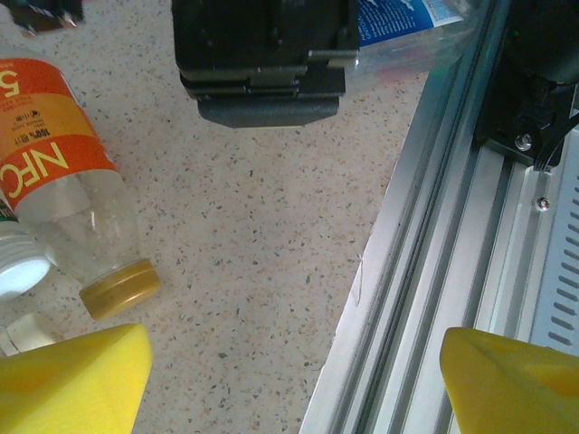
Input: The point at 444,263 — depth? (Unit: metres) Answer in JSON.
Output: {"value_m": 0.255}
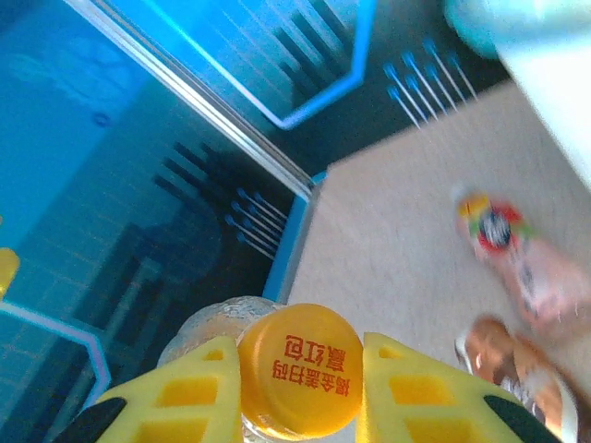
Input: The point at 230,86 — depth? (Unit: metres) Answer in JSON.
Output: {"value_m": 0.739}
